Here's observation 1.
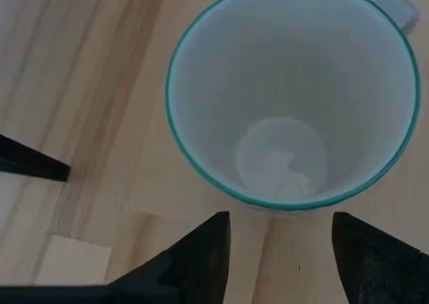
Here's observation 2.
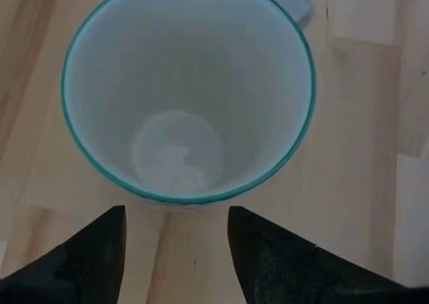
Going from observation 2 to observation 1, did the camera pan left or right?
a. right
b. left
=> b. left
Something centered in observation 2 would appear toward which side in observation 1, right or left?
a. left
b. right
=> b. right
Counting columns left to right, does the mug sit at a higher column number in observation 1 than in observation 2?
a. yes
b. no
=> a. yes
